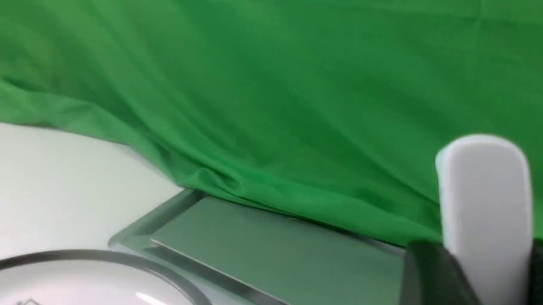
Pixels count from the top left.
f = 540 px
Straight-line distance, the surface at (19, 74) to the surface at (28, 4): 3.1in.
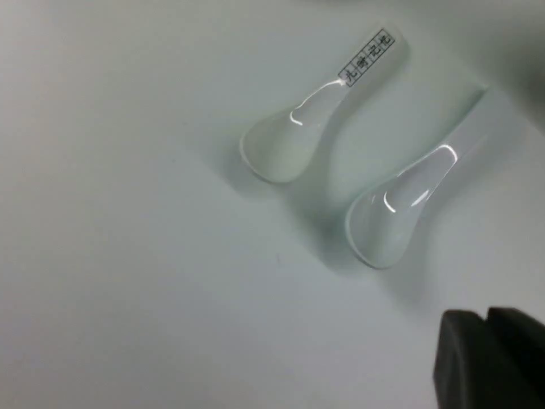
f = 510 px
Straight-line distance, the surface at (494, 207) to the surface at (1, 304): 11.1in.
